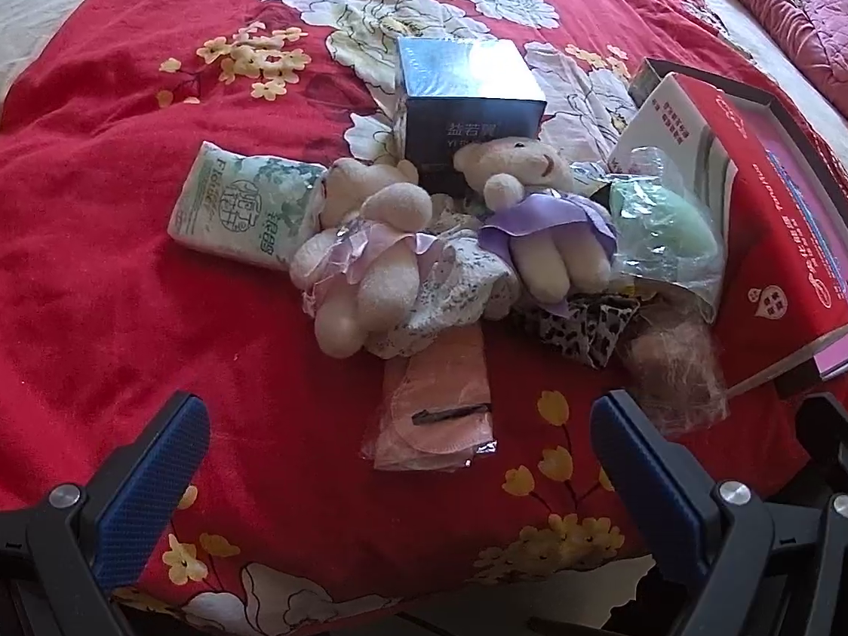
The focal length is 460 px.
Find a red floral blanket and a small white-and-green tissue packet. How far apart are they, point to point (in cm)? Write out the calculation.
Red floral blanket: pixel (92, 203), depth ~ 21.9 cm
Small white-and-green tissue packet: pixel (235, 207), depth ~ 21.3 cm
Gap across the image ~ 9.6 cm
Depth gap = 21.9 - 21.3 = 0.6 cm
Distance = sqrt(gap across the image**2 + depth gap**2) = sqrt(9.6**2 + 0.6**2) = 9.6 cm
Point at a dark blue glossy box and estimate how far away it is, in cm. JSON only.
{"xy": [469, 105], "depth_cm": 22.5}
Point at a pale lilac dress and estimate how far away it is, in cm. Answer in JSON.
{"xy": [367, 252], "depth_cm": 17.2}
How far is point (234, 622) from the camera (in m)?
0.154
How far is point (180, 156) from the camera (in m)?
0.243
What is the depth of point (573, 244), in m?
0.179
